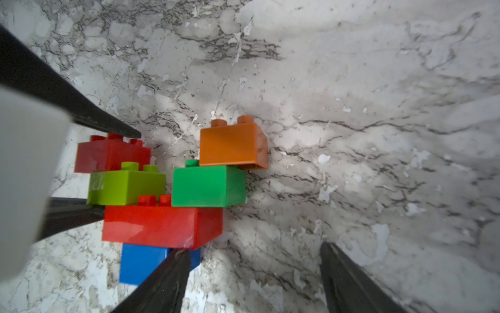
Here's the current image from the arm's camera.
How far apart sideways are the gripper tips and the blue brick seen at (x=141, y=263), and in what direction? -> left 6.2 centimeters
